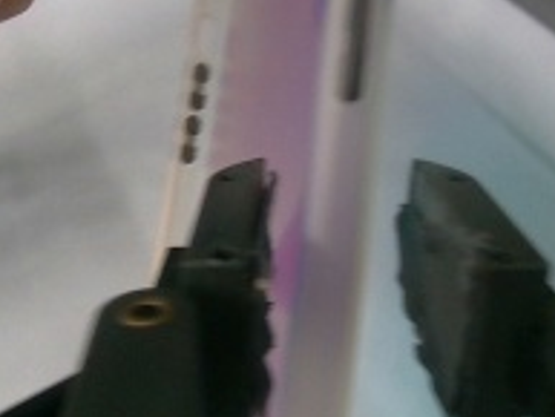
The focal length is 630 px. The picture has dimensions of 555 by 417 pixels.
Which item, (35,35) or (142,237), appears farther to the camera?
(35,35)

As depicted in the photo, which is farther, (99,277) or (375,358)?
(99,277)

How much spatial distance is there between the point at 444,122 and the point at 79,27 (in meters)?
0.237

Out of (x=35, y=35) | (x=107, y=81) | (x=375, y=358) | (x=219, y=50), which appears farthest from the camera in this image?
(x=35, y=35)

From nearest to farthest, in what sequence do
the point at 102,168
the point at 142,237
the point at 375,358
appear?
the point at 375,358 → the point at 142,237 → the point at 102,168

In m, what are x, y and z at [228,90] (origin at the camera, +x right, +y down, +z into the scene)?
(-0.011, -0.027, 0.140)

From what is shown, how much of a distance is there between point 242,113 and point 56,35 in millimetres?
294

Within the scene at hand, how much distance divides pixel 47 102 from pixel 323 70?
12.13 inches

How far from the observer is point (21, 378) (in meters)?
0.281

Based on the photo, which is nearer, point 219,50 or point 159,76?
point 219,50

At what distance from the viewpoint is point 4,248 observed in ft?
1.049

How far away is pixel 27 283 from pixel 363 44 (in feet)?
0.865

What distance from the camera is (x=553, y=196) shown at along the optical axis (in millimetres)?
222

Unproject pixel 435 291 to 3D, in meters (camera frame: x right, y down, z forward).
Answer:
(0.022, 0.011, 0.086)

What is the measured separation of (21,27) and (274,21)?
0.333 metres

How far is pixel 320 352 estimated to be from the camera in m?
0.080

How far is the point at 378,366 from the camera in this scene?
8.71 inches

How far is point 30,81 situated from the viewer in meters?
0.371

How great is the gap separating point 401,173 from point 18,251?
0.194m

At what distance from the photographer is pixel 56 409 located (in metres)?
0.070

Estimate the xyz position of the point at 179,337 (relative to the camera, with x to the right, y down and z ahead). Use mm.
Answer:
(-10, 14, 67)

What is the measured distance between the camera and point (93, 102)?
34.0 cm

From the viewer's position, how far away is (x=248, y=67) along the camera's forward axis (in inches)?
5.19
